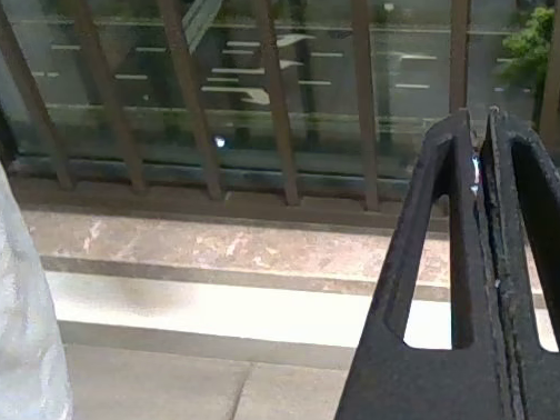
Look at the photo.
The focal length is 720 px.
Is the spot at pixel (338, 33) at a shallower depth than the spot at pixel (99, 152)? Yep
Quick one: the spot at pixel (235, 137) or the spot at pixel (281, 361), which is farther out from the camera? spot at pixel (281, 361)
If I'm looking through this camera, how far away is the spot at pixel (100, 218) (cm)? 129
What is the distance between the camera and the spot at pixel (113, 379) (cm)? 139
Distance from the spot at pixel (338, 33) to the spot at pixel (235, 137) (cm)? 27
